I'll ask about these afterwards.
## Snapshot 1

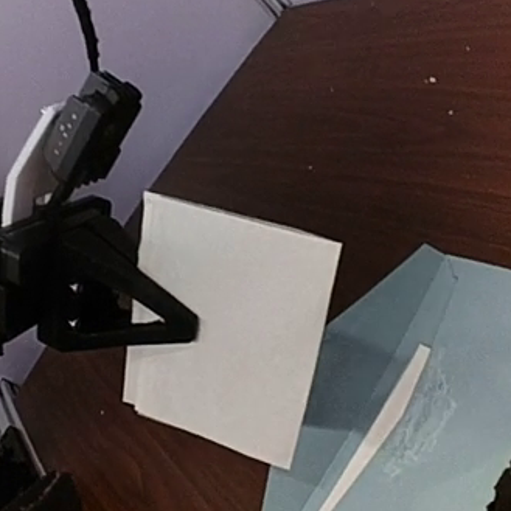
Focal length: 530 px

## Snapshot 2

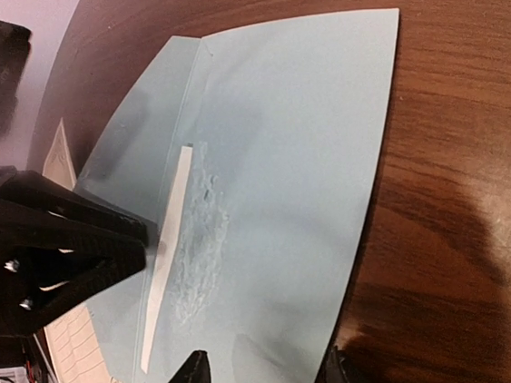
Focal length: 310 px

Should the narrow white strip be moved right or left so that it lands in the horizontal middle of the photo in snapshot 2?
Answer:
Right.
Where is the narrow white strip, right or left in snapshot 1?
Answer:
Right.
